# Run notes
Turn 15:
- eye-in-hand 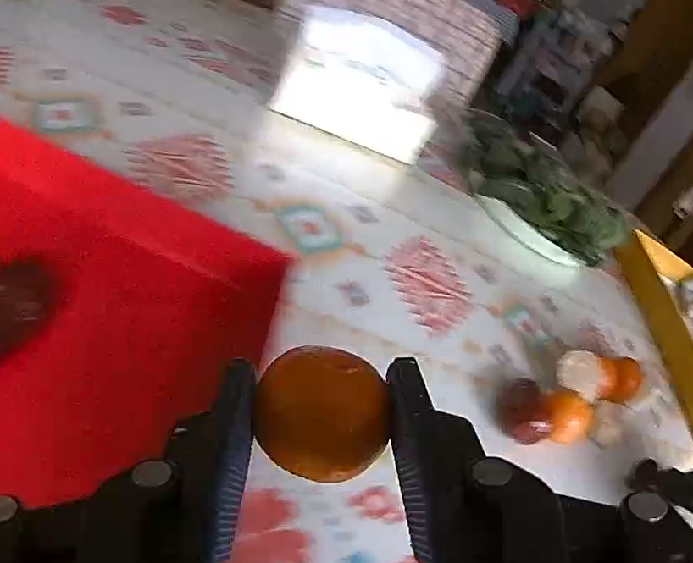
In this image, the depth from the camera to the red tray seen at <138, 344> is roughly 213 millimetres.
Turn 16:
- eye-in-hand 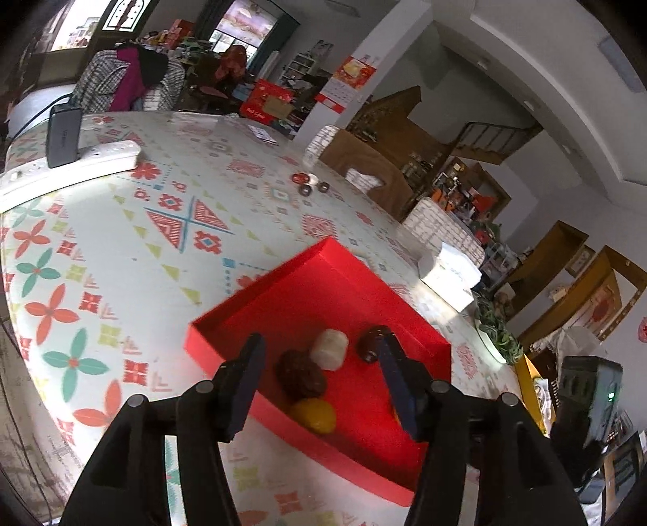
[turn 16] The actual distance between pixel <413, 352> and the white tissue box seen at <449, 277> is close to 256 millimetres.
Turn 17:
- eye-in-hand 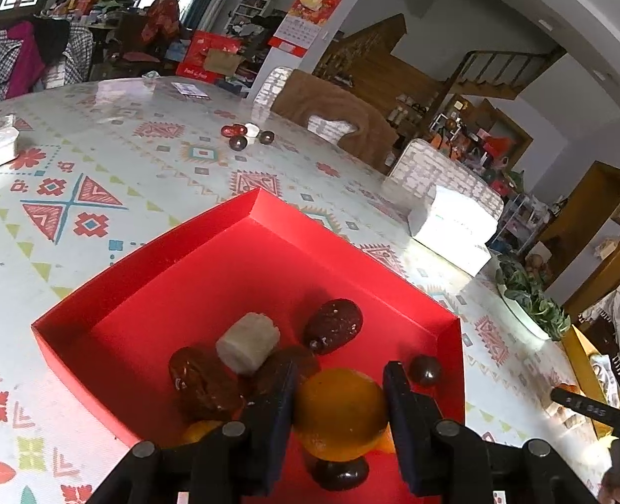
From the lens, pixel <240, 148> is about 430 millimetres away.
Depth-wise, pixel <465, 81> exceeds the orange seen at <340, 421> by 3660 millimetres.
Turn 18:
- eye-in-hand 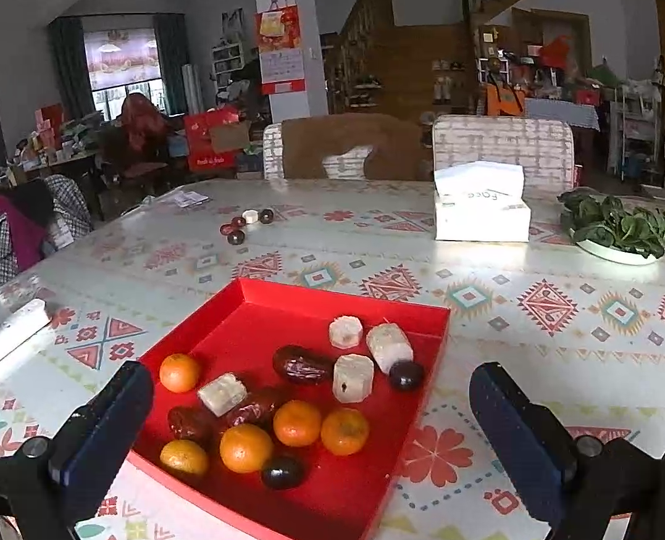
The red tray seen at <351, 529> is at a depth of 188 millimetres.
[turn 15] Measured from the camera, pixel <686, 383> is 428 millimetres away.
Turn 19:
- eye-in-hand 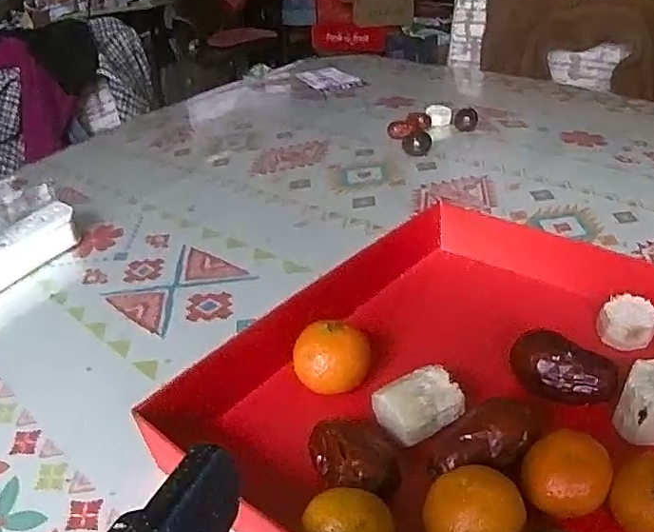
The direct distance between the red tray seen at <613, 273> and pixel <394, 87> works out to 538 millimetres.
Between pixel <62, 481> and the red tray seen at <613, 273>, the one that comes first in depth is pixel <62, 481>.
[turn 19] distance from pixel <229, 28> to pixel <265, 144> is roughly 3186 millimetres
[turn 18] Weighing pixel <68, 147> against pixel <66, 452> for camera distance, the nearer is pixel <66, 452>.
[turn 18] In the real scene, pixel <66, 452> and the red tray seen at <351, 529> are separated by 186 millimetres, point to point.
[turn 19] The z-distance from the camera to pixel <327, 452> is 218 millimetres.
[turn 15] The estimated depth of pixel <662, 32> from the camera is 2923 millimetres.
